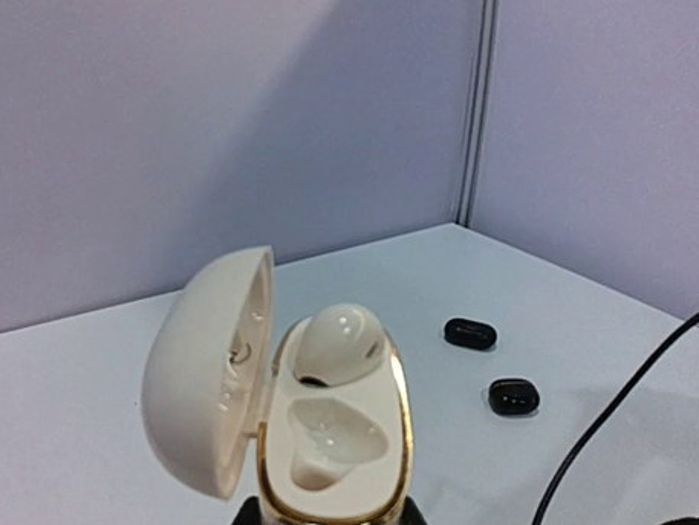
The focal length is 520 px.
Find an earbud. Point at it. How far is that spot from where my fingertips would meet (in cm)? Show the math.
Where the fingertips would meet: at (327, 519), depth ≈ 9.3 cm
Earbud: at (341, 342), depth ≈ 8.7 cm
Forward = object depth - fingertip depth = 8.7 - 9.3 = -0.6 cm
Right of the fingertips ≈ 0.2 cm
Down from the fingertips ≈ -3.7 cm
Total distance = sqrt(forward^2 + right^2 + down^2) = sqrt((-0.6)^2 + 0.2^2 + (-3.7)^2) = 3.8 cm
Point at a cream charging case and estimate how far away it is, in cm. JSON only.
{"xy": [332, 444], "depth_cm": 7.5}
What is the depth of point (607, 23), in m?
0.764
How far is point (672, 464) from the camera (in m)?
0.422
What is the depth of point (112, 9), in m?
0.522
